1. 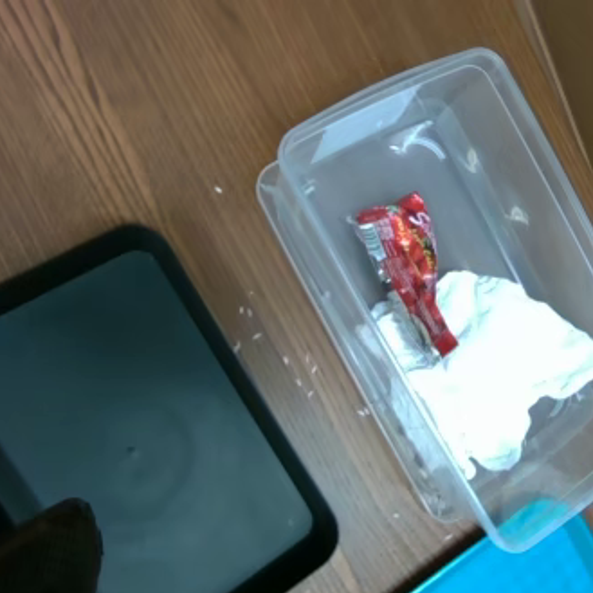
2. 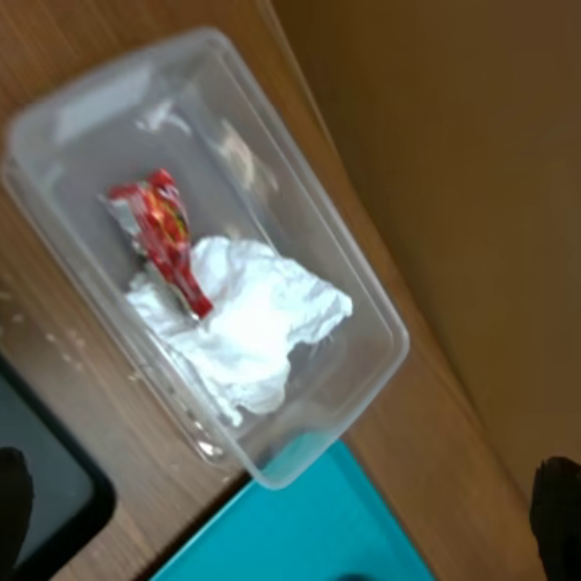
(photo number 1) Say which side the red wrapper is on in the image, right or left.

right

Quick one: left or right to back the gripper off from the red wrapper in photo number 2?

right

